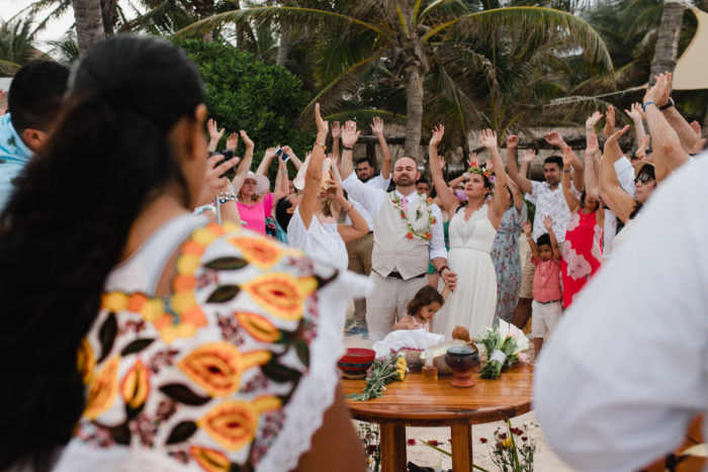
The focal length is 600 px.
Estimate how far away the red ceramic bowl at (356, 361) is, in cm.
292.8
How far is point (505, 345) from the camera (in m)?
3.168
